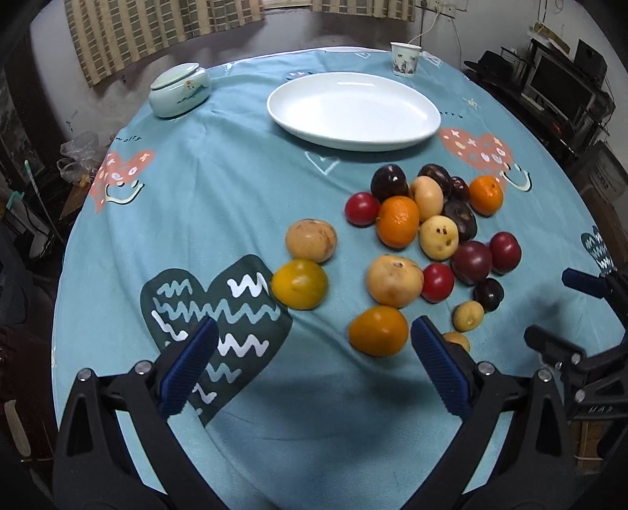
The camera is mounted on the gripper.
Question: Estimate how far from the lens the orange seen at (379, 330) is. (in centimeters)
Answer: 15.0 centimeters

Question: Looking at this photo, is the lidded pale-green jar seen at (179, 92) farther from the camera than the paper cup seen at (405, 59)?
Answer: no

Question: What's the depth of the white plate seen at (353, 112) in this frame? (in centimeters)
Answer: 32.2 centimeters

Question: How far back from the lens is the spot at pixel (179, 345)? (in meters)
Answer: 0.079 meters

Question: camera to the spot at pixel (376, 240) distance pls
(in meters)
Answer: 0.217 meters

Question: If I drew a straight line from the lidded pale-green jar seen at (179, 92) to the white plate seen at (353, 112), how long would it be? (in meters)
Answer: 0.319 meters

